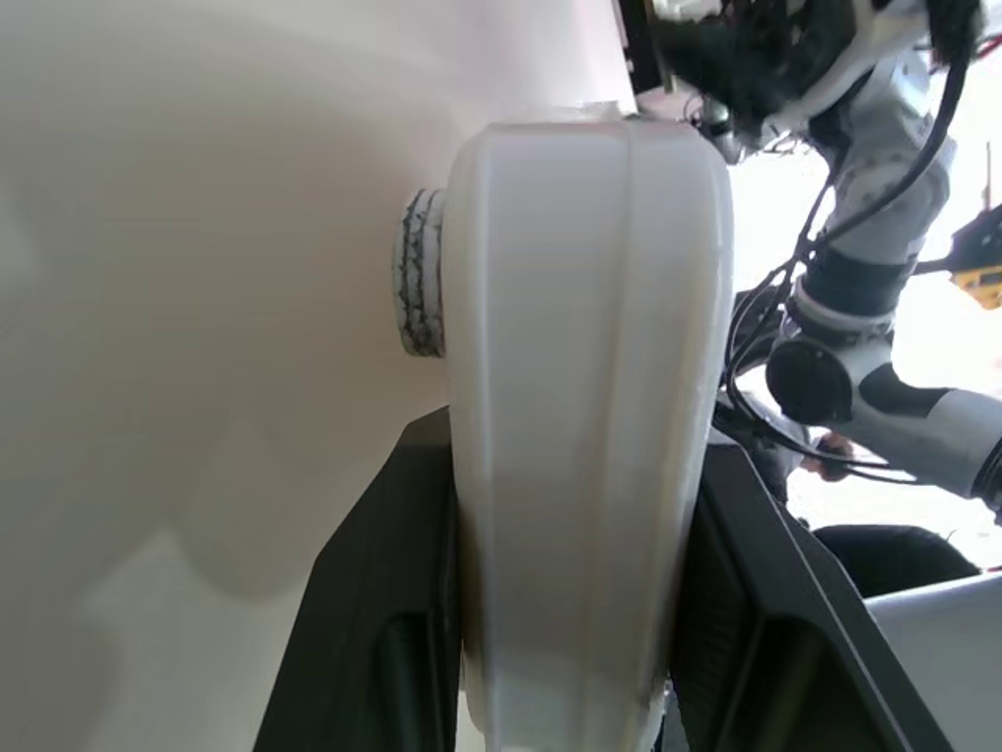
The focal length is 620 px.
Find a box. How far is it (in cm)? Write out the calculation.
Location: (587, 394)
Edges: (453, 435), (706, 435)
Span in the image = 706 − 453 = 253 px
Real span ≈ 2.5 cm
Distance = focal length × real span ÷ span in the image = 620 × 2.5 ÷ 253 = 6.1 cm
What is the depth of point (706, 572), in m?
0.061
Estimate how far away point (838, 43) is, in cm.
22.9
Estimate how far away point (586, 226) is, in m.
0.056
